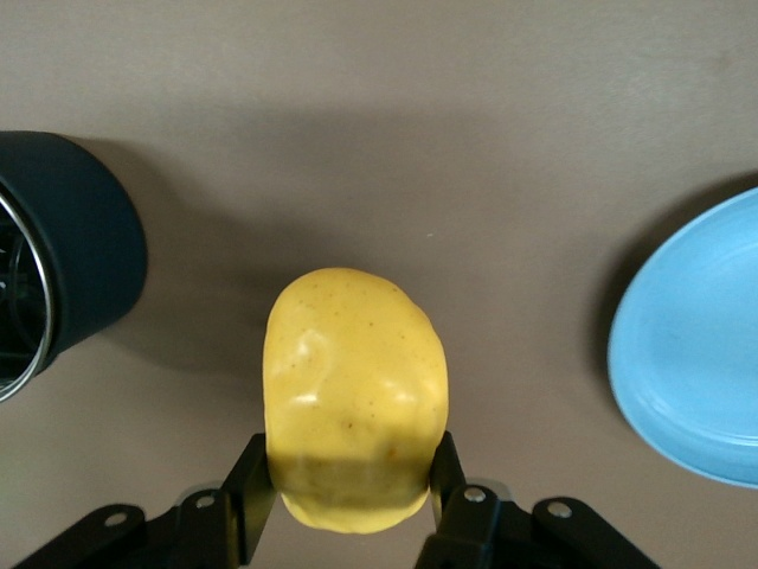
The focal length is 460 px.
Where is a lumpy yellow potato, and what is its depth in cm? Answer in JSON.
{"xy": [357, 370], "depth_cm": 13.7}
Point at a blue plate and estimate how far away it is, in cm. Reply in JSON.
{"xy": [682, 350], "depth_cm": 28.4}
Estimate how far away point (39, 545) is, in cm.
52.2
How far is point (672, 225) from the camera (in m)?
0.267
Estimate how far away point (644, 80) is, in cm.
24.6
